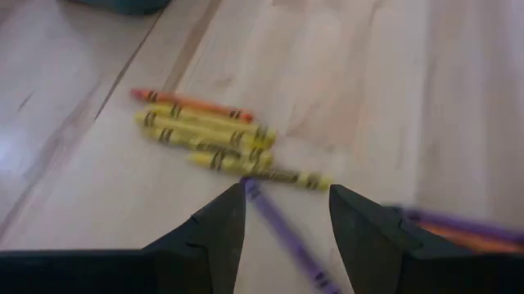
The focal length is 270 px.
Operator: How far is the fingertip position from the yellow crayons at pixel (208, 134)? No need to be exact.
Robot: 8 cm
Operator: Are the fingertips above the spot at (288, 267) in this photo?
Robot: yes
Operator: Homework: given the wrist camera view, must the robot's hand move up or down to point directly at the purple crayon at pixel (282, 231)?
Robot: down
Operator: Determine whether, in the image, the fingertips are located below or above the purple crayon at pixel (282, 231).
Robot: above
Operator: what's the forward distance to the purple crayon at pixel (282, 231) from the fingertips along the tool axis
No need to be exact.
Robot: 3 cm
